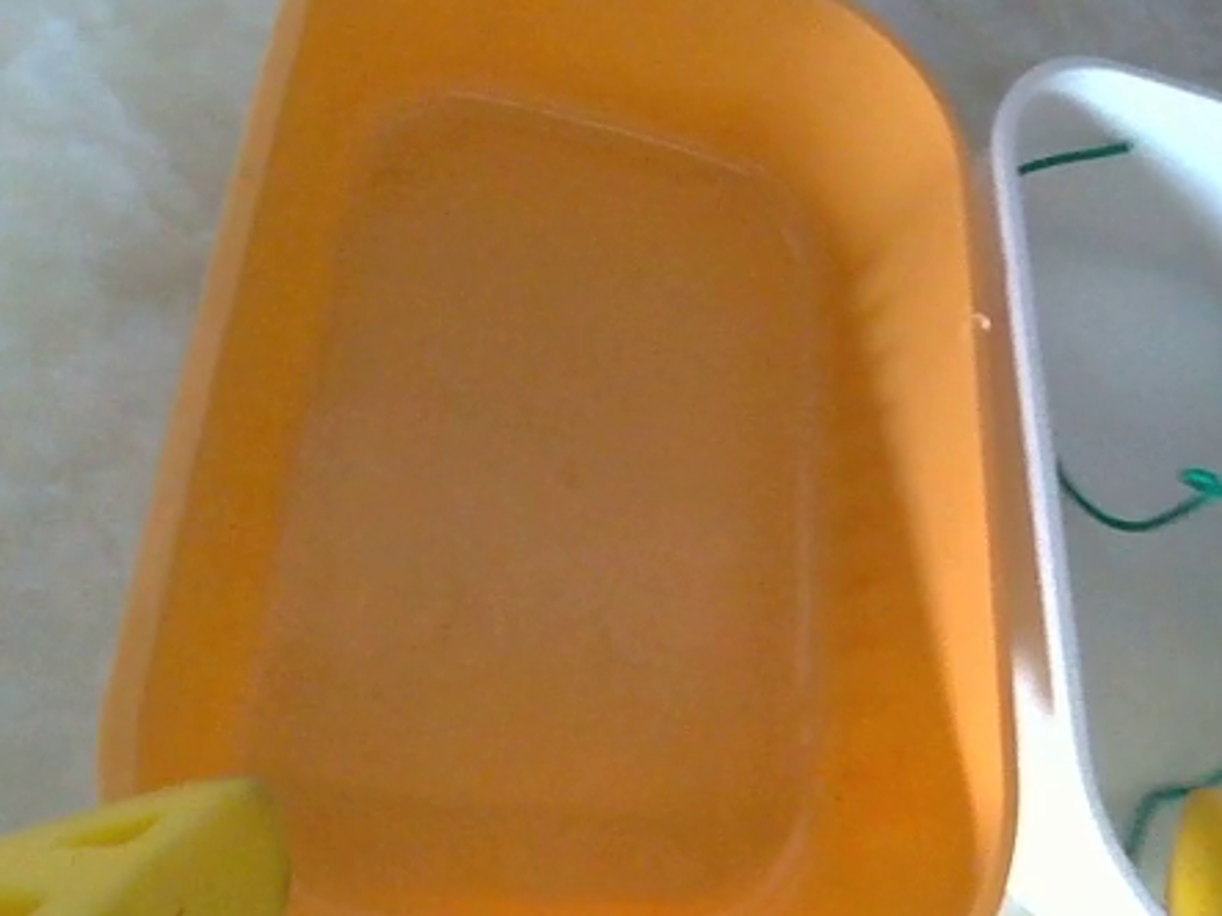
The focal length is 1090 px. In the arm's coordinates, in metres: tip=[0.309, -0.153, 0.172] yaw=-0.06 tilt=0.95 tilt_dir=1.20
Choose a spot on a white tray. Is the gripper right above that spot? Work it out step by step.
White tray: at (1027, 464)
Where the gripper would land: (423, 896)
Gap right in the picture: about 0.112 m
Gap up in the picture: about 0.092 m
Picture right, in the arm's axes = (cos(yaw), sin(yaw)) = (cos(-0.06), sin(-0.06)) = (0.998, -0.060)
Picture up, in the arm's axes = (-sin(yaw), cos(yaw)) = (0.060, 0.998)
Move = gap right * picture right + gap up * picture up = 0.112 * (0.998, -0.060) + 0.092 * (0.060, 0.998) = (0.117, 0.085) m
Target = tip + move = (0.309, -0.153) + (0.117, 0.085) = (0.426, -0.068) m
Length of the move = sqrt(0.117^2 + 0.085^2) = 0.145 m
Lined up (within 0.02 m)? 0.145 >= 0.02, so no
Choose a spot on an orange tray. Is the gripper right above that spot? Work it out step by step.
Orange tray: at (213, 409)
Where the gripper would land: (423, 896)
Gap right in the picture: about -0.055 m
Gap up in the picture: about 0.074 m
Picture right, in the arm's axes = (cos(yaw), sin(yaw)) = (cos(-0.06), sin(-0.06)) = (0.998, -0.060)
Picture up, in the arm's axes = (-sin(yaw), cos(yaw)) = (0.060, 0.998)
Move = gap right * picture right + gap up * picture up = -0.055 * (0.998, -0.060) + 0.074 * (0.060, 0.998) = (-0.050, 0.077) m
Target = tip + move = (0.309, -0.153) + (-0.050, 0.077) = (0.259, -0.076) m
Length of the move = sqrt((-0.050)^2 + 0.077^2) = 0.092 m
Lined up (within 0.02 m)? 0.092 >= 0.02, so no
